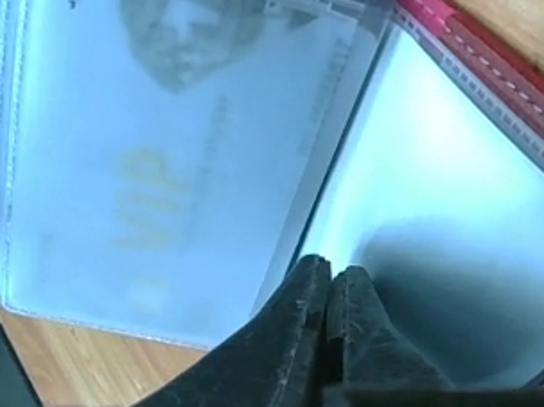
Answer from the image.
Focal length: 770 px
### How far away from the viewer does point (431, 273) sit?
A: 13 centimeters B: 92 centimeters C: 48 centimeters D: 25 centimeters
A

### distance camera point (447, 112)
A: 6 centimeters B: 12 centimeters
B

### Which of point (275, 318) and point (254, 83) is at the front, depth-wise?
A: point (275, 318) B: point (254, 83)
A

